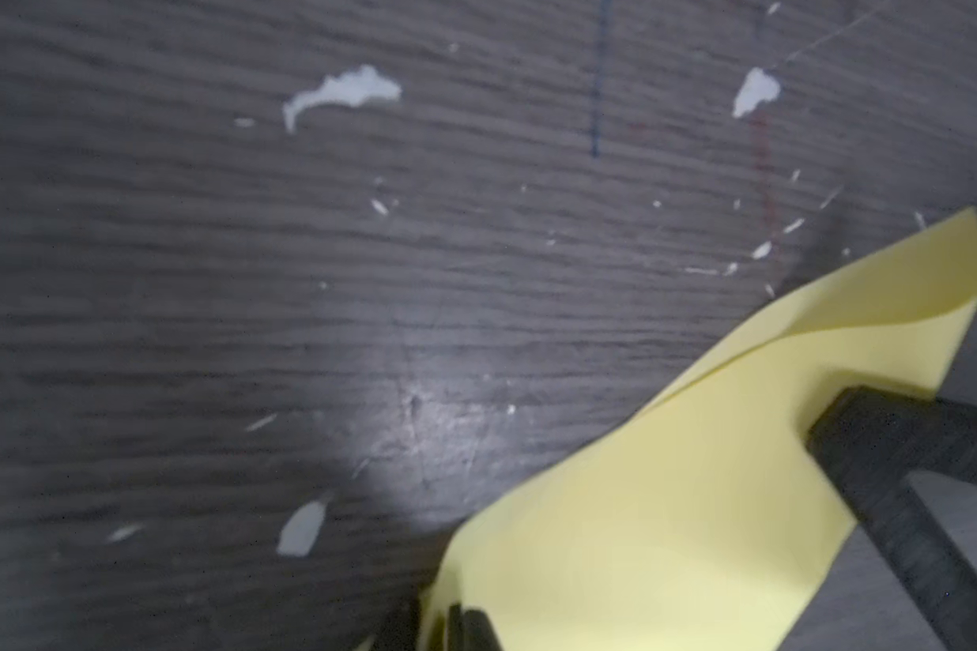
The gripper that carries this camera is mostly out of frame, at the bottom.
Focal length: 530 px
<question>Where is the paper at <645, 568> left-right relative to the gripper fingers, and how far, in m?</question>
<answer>Right by 0.044m.</answer>
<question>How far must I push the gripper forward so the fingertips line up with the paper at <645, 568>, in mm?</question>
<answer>14mm.</answer>
